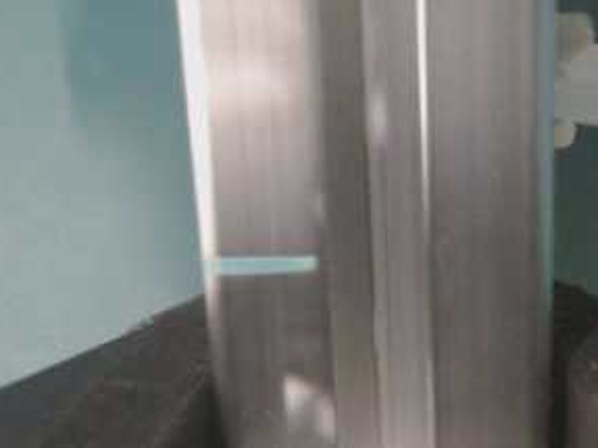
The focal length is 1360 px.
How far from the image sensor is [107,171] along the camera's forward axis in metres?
0.175

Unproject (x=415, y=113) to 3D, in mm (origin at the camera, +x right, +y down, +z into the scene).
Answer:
(9, -9, 105)

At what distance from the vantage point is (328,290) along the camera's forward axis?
0.358 ft

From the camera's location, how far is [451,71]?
104 millimetres

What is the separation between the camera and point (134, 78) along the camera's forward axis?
0.169 m

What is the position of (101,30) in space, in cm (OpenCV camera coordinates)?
(-2.4, -2.4, 16.7)

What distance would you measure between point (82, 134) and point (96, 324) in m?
0.028

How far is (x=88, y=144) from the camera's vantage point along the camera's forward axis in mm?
174

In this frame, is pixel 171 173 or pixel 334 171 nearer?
pixel 334 171

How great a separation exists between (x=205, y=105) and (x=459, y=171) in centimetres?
2.1

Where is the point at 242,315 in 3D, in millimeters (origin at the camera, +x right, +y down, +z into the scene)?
(-5, 7, 110)

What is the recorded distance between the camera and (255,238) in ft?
0.356

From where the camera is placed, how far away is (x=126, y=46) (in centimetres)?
16.7

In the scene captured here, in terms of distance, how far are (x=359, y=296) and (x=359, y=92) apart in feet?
0.054

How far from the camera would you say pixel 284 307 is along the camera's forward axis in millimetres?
110

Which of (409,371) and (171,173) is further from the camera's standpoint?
(171,173)

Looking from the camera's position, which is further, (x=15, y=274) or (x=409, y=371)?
(x=15, y=274)

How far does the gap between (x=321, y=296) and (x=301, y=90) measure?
0.055ft

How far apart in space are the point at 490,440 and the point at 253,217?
2.7 cm

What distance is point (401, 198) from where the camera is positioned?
0.107m

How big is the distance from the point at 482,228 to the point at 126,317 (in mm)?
87
